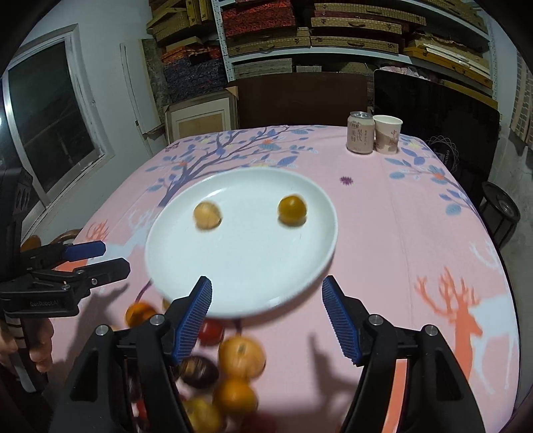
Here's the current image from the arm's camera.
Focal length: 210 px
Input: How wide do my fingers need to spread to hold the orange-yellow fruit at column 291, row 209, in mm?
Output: 36
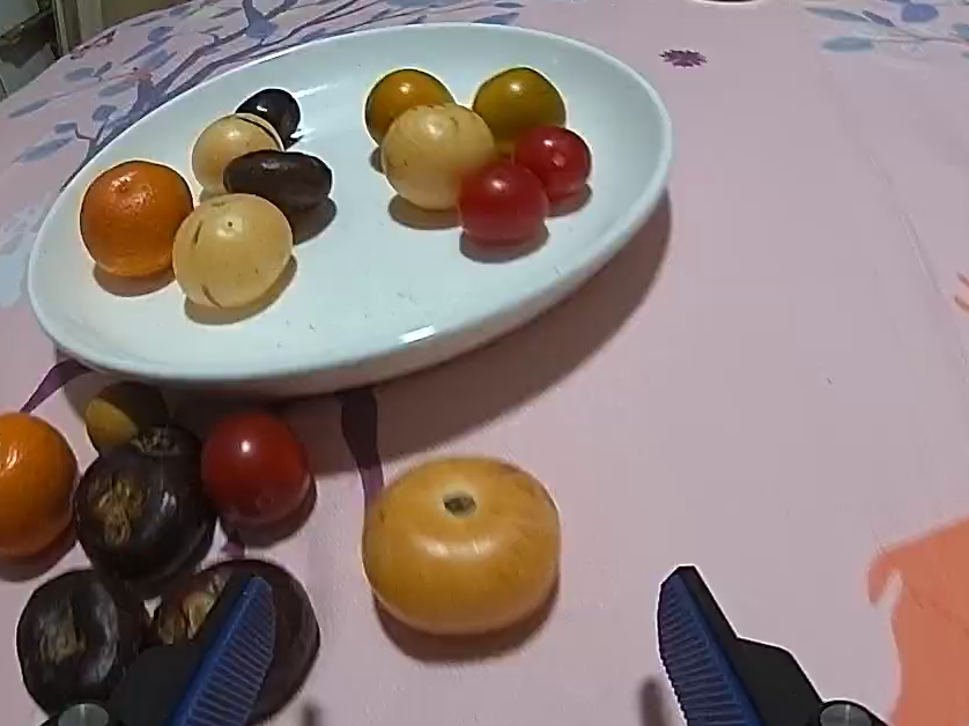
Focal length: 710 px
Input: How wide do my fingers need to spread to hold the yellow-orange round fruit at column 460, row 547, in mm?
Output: 42
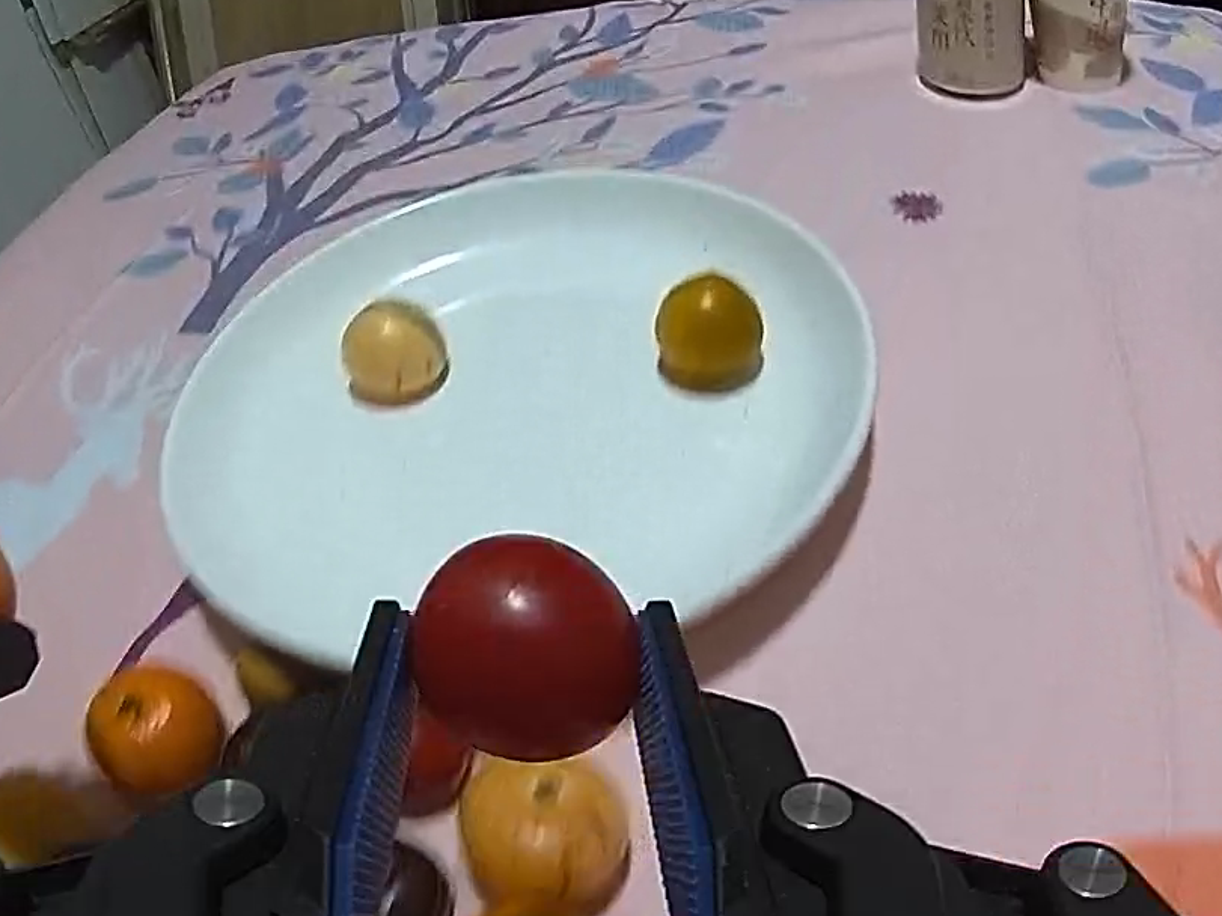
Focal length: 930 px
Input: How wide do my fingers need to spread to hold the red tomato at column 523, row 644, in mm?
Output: 28
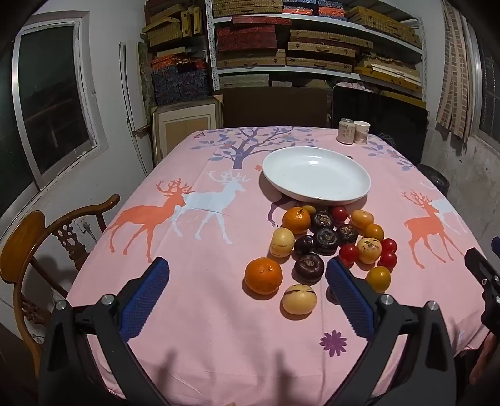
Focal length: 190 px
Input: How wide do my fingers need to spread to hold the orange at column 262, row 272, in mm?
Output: 47
